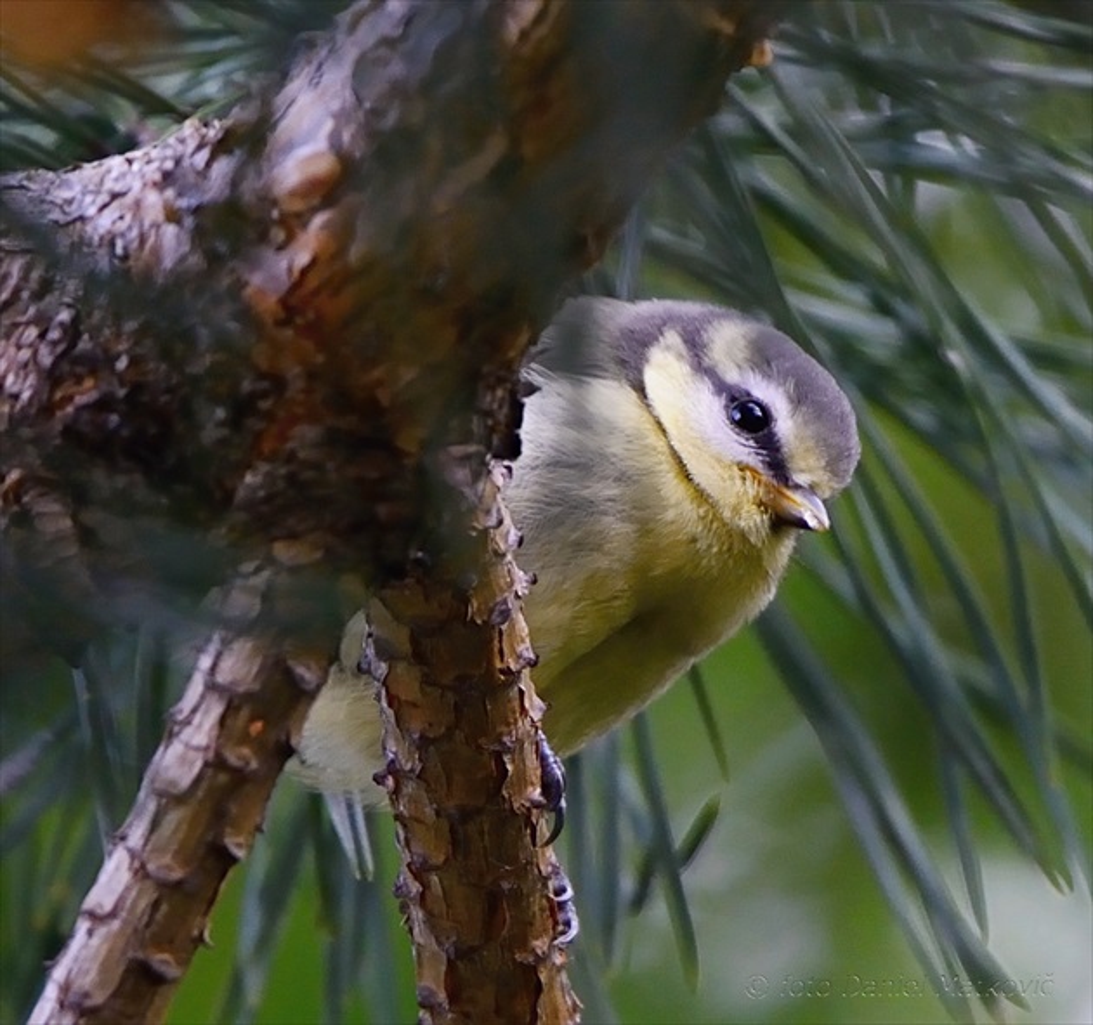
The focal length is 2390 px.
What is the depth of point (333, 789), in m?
0.236
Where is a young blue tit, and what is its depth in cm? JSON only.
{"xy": [637, 512], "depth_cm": 24.5}
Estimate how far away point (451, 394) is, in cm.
15.2
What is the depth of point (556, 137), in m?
0.141
